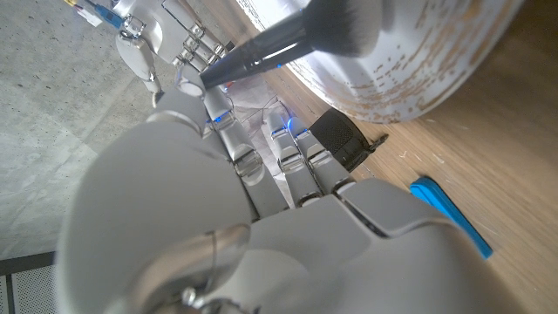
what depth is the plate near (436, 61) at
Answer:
Approximately 67 millimeters.
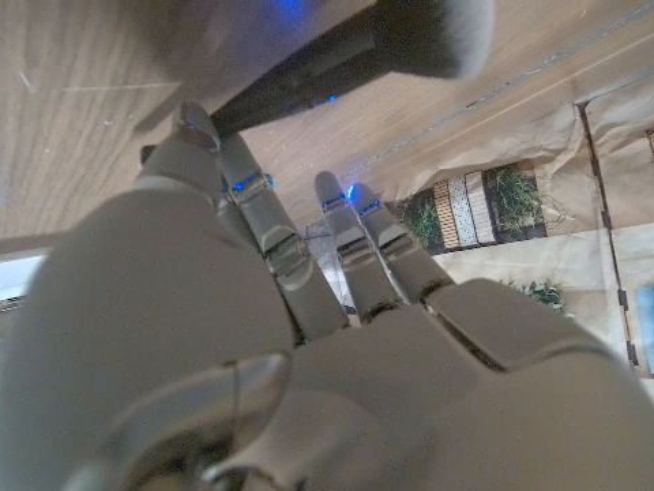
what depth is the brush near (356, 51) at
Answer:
Approximately 153 millimeters.
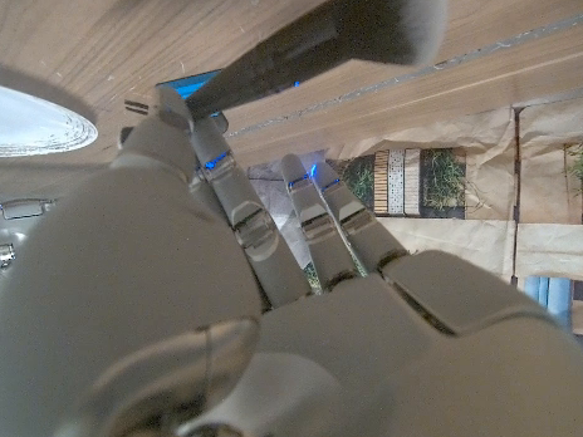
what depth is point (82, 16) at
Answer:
Approximately 171 millimeters.
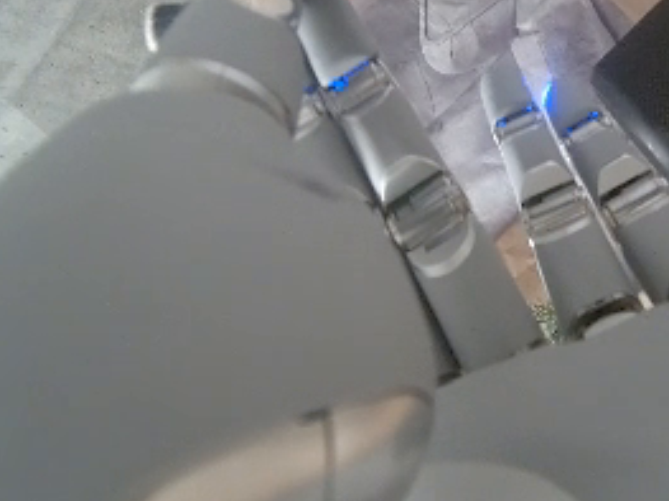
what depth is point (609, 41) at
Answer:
Approximately 599 millimeters.
